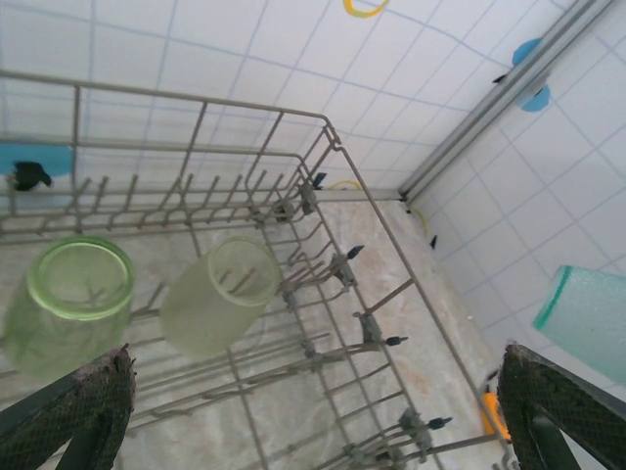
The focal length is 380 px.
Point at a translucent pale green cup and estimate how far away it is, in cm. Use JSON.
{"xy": [68, 313], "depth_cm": 23.7}
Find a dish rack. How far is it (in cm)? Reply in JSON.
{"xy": [181, 205], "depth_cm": 45.1}
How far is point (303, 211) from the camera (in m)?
0.508
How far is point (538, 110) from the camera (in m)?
0.597
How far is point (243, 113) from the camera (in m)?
0.464
